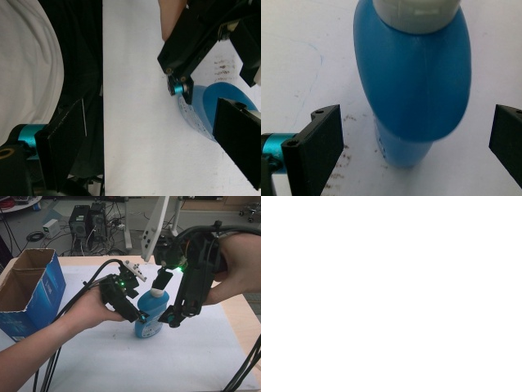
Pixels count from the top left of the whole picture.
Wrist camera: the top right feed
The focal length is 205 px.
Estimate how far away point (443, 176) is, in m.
0.226
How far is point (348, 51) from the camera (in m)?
0.274
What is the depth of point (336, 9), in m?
0.297
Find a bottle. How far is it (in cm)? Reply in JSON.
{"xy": [413, 88], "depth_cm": 8.2}
